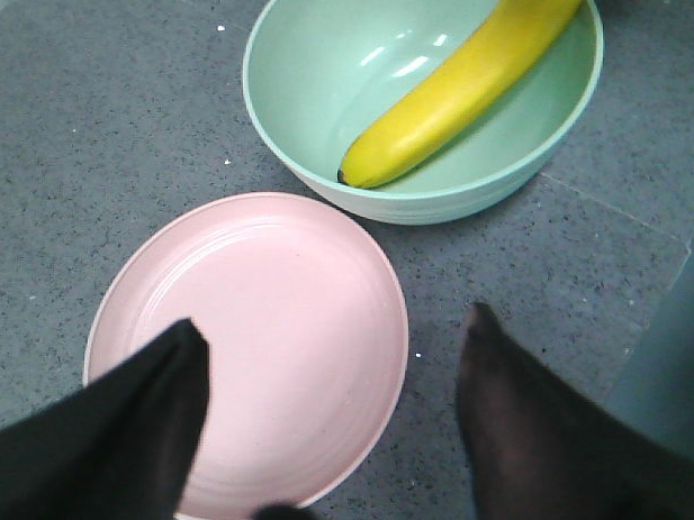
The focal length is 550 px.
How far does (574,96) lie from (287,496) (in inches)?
10.02

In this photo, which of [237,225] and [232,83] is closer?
[237,225]

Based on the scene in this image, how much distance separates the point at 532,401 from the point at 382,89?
1.117 feet

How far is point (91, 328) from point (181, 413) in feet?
0.919

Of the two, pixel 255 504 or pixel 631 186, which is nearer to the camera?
pixel 255 504

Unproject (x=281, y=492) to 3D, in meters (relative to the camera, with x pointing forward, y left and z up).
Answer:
(0.299, 0.035, -0.123)

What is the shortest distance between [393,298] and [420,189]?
80 mm

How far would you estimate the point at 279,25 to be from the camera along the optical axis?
1.130 feet

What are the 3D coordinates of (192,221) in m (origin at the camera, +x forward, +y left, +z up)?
(0.370, 0.104, 0.026)

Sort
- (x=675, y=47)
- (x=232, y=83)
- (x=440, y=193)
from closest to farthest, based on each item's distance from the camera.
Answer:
(x=440, y=193) < (x=675, y=47) < (x=232, y=83)

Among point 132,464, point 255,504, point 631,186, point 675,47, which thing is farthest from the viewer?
point 675,47

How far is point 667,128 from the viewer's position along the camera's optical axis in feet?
1.179

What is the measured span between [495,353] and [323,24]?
12.71 inches

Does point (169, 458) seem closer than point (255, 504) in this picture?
Yes

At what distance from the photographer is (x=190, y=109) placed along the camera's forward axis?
0.446m

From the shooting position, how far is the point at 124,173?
0.431 m

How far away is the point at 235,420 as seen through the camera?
0.330 meters

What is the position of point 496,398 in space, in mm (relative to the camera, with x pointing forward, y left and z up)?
(102, -27, -25)

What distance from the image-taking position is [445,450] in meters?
0.305

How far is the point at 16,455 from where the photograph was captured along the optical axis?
7.0 centimetres

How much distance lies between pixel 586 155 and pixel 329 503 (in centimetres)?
26.7

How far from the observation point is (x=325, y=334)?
1.121ft

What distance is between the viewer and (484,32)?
0.318m
